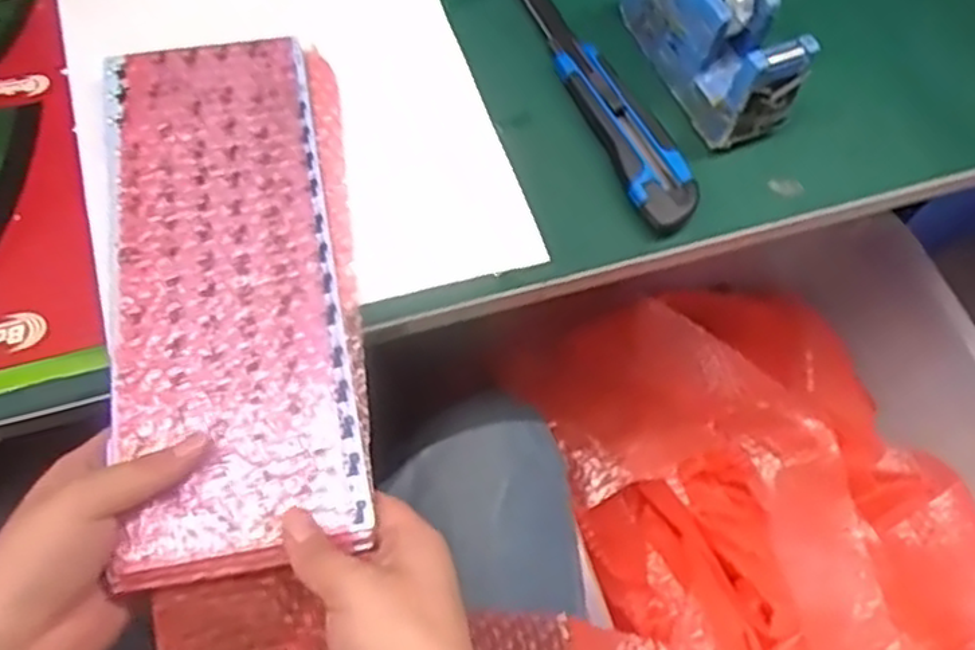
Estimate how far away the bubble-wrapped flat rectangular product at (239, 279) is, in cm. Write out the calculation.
Endpoints: (225, 44), (239, 574)
Actual size: about 29.3 cm
Size in pixels = sqrt((239 - 225)^2 + (574 - 44)^2) = 530 px
Focal length: about 870 px
Distance = focal length * actual size / size in pixels = 870 * 29.3 / 530 = 48.1 cm
